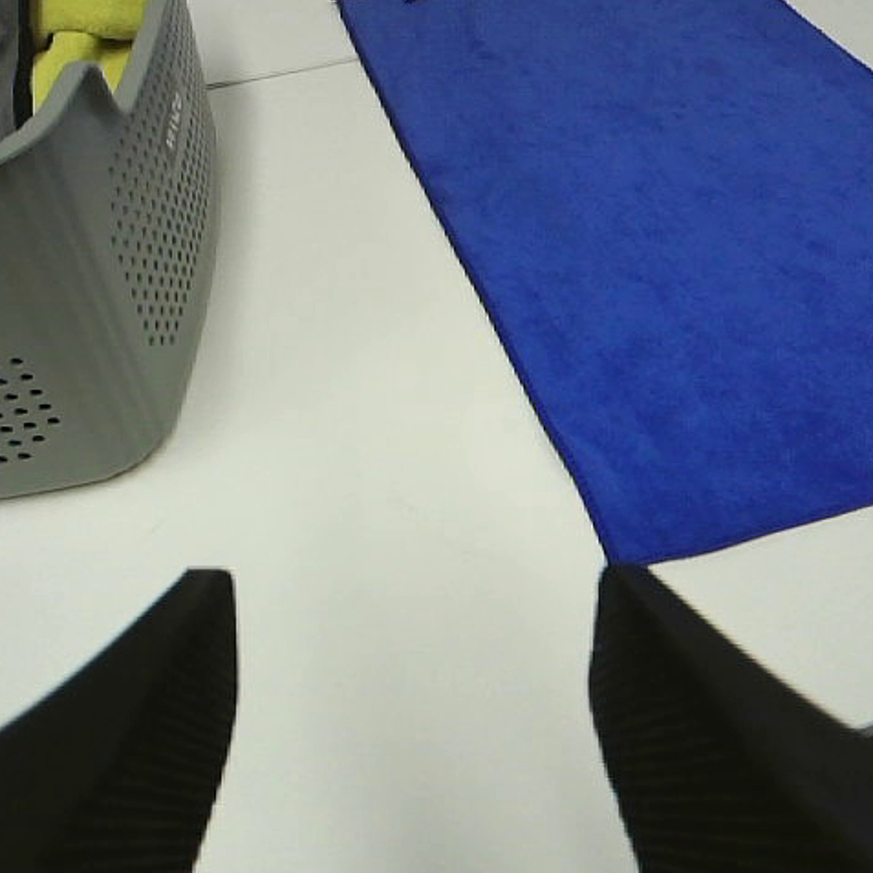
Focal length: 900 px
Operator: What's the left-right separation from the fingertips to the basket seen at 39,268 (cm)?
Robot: 13.6 cm to the left.
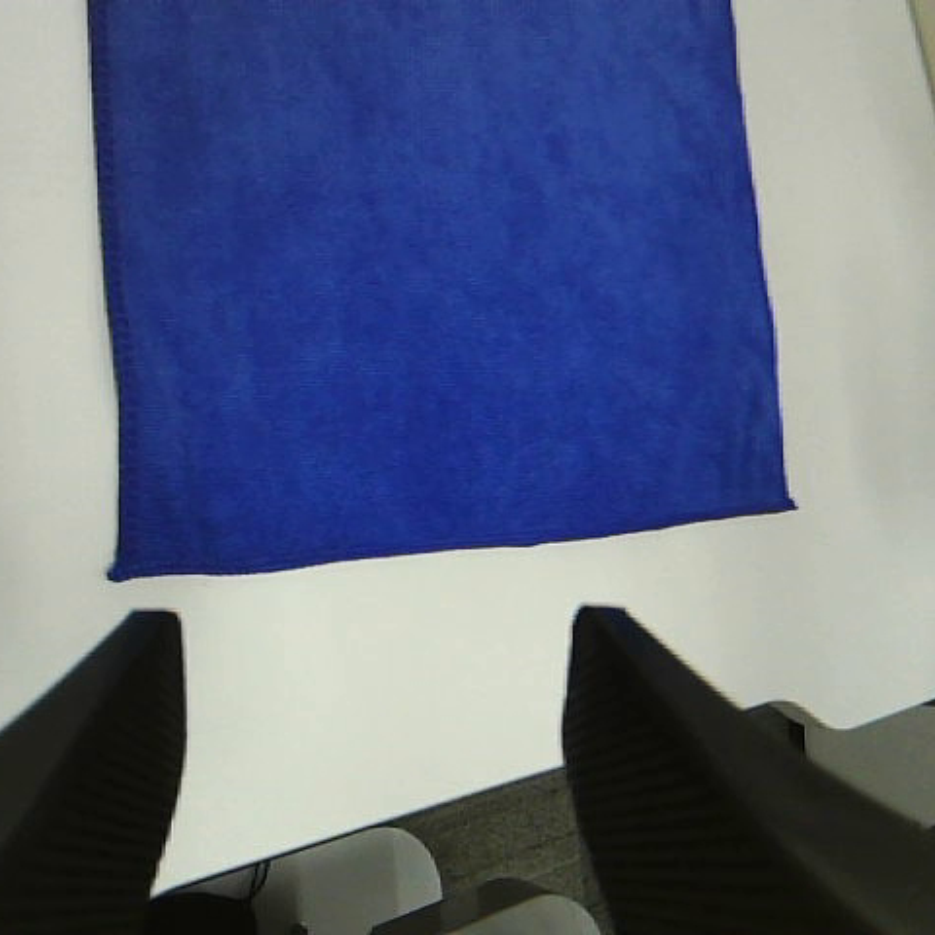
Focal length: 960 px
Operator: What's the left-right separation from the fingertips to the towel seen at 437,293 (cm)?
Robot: 2.7 cm to the right.
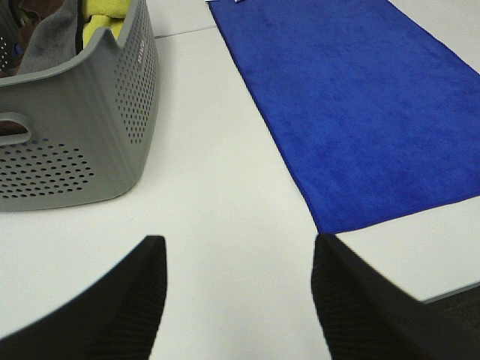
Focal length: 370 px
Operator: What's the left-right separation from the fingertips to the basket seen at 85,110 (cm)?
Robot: 13.6 cm to the left.
